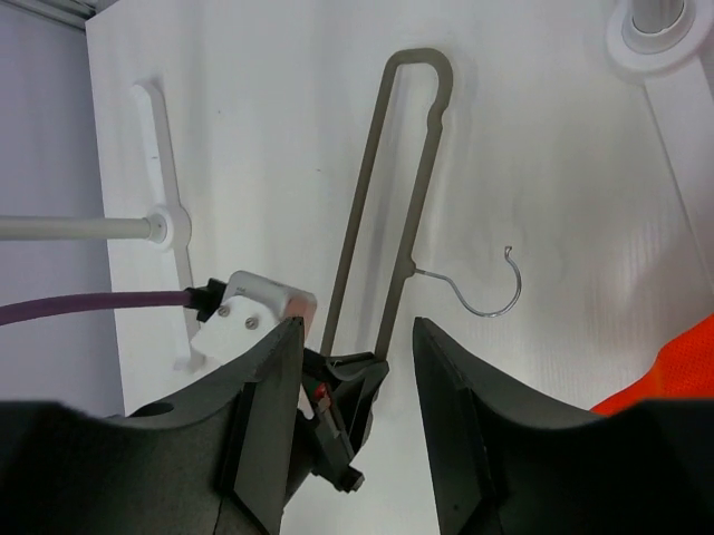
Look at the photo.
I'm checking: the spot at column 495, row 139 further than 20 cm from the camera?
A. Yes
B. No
A.
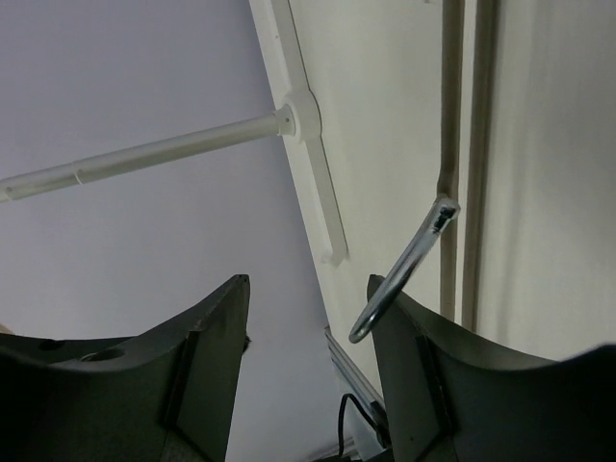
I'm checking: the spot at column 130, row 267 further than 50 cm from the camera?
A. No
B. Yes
B.
